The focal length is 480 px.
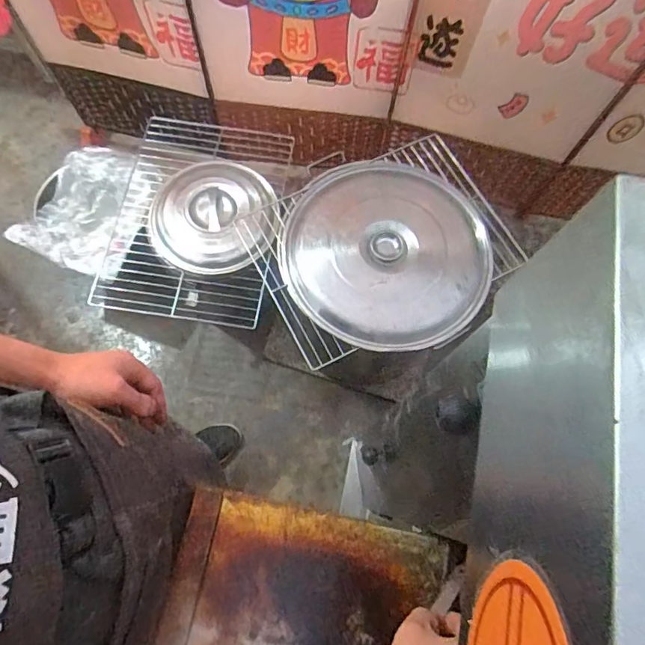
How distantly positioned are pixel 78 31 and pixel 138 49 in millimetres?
174

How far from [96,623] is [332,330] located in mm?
701

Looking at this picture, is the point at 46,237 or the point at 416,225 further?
the point at 46,237

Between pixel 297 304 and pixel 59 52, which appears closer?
pixel 297 304

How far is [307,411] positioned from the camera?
1417mm

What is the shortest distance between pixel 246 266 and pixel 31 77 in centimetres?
126.1

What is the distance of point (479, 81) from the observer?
1.14 m

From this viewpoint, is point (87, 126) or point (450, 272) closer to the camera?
point (450, 272)

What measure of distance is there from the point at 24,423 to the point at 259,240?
0.82 m

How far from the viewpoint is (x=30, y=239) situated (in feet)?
4.04

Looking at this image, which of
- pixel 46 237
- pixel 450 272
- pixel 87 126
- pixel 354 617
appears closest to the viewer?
pixel 354 617

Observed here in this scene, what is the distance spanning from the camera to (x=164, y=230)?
118.1cm

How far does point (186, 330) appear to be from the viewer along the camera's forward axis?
1486 millimetres

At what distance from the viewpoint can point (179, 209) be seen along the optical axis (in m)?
1.19

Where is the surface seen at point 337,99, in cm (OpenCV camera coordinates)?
(3.9, -59.4, 127.6)

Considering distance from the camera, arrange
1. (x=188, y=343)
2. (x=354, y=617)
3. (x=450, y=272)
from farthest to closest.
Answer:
(x=188, y=343) → (x=450, y=272) → (x=354, y=617)

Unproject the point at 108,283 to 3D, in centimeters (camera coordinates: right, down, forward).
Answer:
(-52.2, -9.4, 116.4)

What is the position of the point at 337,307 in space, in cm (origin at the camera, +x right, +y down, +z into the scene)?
(3.1, -3.3, 102.4)

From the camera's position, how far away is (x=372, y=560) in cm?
50.4

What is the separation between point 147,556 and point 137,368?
0.649 ft

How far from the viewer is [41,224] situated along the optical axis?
128.8 centimetres

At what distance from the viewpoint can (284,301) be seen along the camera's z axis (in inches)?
41.15

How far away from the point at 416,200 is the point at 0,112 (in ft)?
5.33
